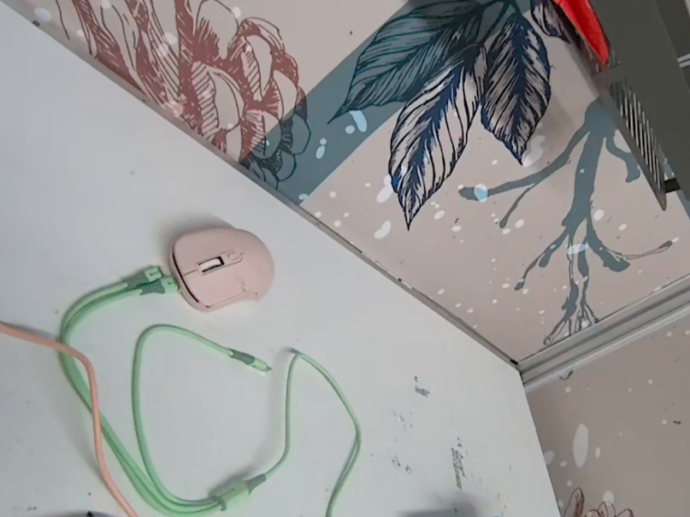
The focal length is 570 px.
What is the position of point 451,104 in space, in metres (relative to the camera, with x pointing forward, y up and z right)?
(0.629, 0.157, 0.119)

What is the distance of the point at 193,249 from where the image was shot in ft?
1.476

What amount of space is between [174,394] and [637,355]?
79.1 centimetres

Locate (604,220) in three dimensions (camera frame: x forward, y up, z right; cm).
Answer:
(78.4, 5.1, 37.0)

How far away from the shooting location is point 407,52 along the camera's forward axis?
57.9 cm

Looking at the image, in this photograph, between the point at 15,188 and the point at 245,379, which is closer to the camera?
the point at 15,188

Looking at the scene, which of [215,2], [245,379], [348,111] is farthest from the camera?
[348,111]

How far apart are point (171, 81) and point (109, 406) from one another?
1.039ft

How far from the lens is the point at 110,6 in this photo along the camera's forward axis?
517 millimetres

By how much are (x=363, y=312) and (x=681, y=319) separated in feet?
1.893

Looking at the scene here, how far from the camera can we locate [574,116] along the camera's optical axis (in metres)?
0.654

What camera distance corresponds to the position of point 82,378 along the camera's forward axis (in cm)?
35.8

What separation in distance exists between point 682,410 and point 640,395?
0.068 metres

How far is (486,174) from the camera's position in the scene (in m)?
0.704

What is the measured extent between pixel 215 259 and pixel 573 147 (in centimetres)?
46.3

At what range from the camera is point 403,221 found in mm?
743

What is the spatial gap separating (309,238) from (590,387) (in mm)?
601

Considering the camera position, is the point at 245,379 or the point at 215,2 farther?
the point at 215,2

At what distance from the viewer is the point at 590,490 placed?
0.874 m

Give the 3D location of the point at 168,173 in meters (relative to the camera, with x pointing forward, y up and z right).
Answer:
(0.509, 0.066, -0.145)

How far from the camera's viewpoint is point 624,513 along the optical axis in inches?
32.45

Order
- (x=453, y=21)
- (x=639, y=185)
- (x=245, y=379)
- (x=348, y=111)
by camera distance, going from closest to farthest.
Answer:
(x=245, y=379) → (x=453, y=21) → (x=348, y=111) → (x=639, y=185)

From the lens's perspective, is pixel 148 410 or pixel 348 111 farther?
pixel 348 111
